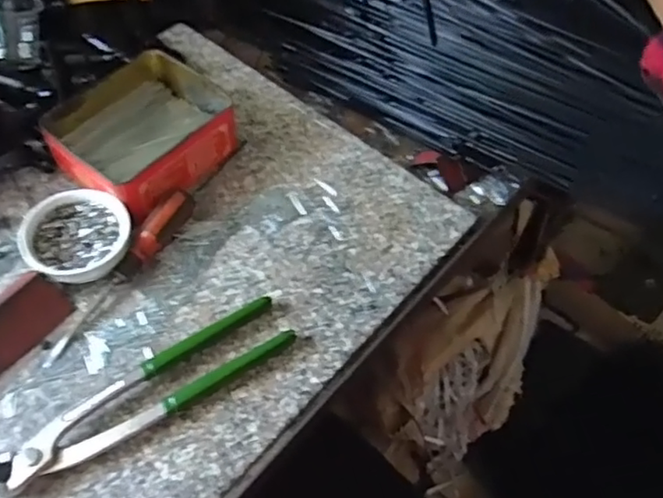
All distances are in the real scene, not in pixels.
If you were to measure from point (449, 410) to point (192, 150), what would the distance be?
641 mm

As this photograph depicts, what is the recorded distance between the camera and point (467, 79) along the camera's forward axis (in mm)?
552

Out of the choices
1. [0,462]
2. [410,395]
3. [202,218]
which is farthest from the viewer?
[410,395]

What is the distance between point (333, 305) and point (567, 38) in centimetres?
31.5

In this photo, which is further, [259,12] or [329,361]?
[259,12]

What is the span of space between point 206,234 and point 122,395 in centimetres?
13.7

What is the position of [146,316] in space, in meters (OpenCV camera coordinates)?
(-0.131, 0.047, 0.435)

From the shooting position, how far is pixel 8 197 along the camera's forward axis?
0.489 meters

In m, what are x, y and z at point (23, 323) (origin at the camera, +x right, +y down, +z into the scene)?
(-0.209, 0.050, 0.417)

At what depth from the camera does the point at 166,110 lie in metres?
0.547

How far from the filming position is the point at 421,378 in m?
0.930

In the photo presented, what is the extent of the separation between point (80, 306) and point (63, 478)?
12.1cm

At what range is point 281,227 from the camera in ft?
1.592

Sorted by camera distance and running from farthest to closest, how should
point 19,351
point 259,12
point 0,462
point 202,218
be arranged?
point 259,12 → point 202,218 → point 19,351 → point 0,462

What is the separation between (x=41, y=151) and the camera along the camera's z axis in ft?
1.643

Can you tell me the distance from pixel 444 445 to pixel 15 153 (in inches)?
29.68

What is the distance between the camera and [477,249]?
0.956 metres

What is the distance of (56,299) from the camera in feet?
1.412

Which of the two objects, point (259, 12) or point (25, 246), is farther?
point (259, 12)

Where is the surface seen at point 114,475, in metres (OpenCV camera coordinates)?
(-0.133, 0.138, 0.374)

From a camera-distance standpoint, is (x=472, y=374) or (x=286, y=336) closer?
(x=286, y=336)

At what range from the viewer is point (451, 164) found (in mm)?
537

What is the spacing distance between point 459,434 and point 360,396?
0.174m
